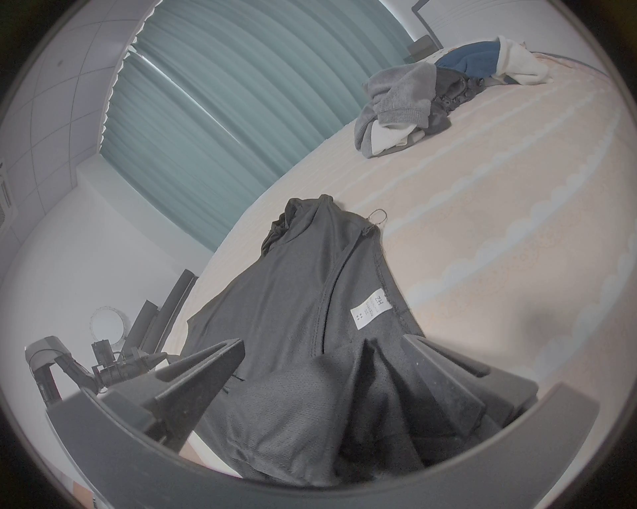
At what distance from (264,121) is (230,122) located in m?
0.32

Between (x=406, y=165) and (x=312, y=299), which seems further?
(x=406, y=165)

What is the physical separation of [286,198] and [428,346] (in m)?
0.59

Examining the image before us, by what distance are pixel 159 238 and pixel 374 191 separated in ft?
8.90

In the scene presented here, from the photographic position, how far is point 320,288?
17.6 centimetres

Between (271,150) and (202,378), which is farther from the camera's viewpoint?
(271,150)

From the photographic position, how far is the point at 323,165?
0.54m

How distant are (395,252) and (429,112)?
0.25m

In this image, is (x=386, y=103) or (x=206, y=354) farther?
(x=386, y=103)

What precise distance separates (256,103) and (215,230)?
63.45 inches

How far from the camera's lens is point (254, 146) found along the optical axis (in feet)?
4.36

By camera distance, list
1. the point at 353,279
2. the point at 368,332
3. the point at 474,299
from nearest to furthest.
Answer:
the point at 474,299
the point at 368,332
the point at 353,279

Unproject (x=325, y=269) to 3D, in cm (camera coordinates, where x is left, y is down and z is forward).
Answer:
(-0.8, 1.7, 18.9)

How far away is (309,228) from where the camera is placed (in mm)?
291

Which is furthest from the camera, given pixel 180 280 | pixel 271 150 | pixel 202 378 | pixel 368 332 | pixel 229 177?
pixel 180 280

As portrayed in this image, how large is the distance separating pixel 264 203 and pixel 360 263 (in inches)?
34.12

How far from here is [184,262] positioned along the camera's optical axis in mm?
2015

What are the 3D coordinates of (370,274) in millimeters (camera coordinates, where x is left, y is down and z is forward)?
(-46, 17, 149)

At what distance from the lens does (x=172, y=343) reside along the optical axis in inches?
22.42

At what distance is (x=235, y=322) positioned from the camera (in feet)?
0.85

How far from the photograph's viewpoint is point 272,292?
9.38 inches

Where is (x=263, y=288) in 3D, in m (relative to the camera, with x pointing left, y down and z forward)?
(0.089, 0.054, 0.267)

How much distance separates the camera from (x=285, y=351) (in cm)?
15.3
